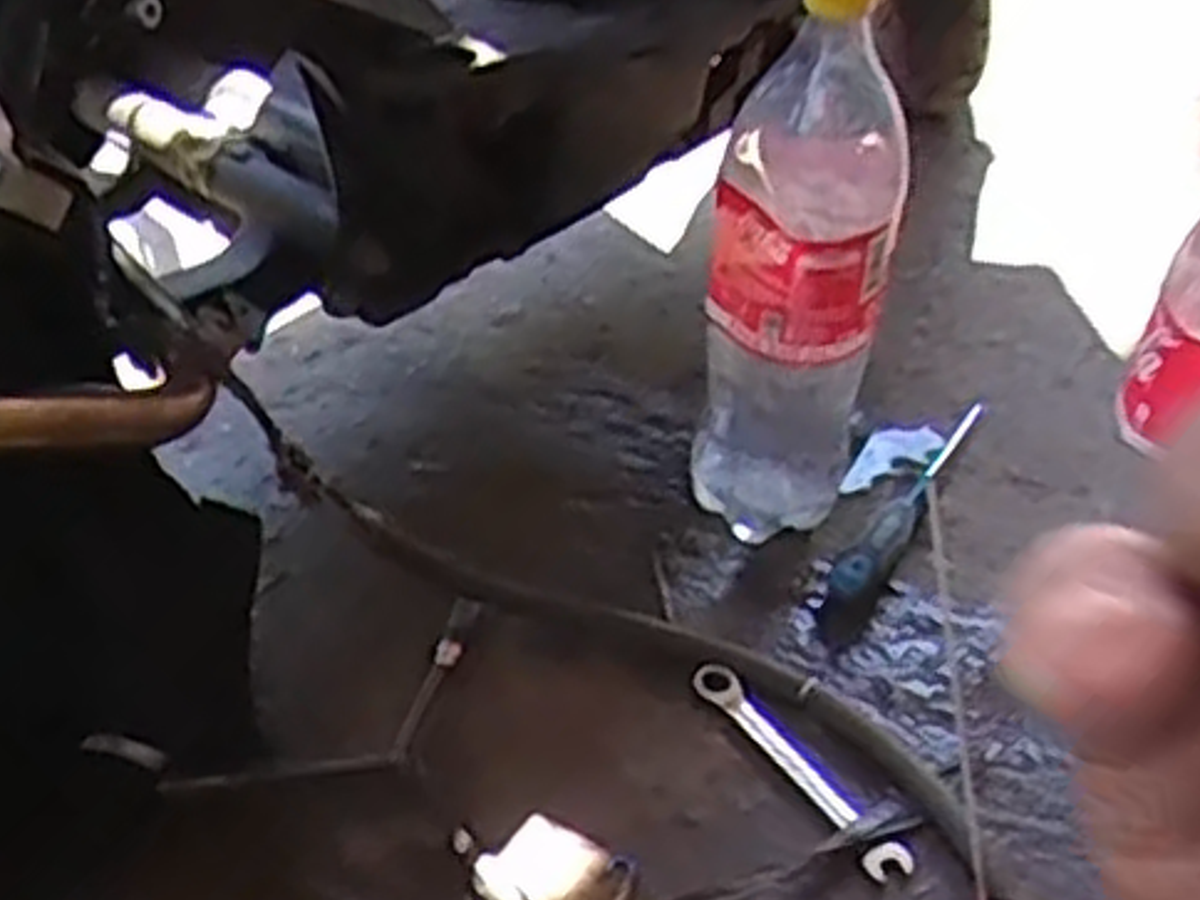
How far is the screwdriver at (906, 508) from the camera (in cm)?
95.1
